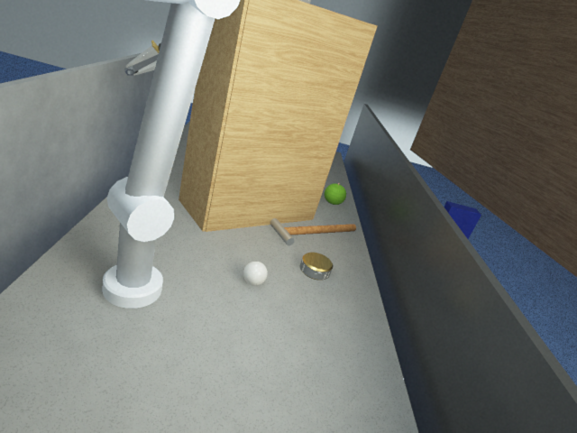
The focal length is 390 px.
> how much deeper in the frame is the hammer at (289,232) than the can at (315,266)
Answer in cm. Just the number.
15.9
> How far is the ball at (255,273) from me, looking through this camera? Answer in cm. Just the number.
89.8
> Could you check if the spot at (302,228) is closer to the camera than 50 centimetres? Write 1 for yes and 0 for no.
0
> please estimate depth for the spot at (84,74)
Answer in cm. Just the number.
119.7
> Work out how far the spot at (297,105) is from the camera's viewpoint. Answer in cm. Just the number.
103.4
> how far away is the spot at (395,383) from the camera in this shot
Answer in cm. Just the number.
77.5
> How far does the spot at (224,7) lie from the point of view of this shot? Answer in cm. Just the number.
58.6
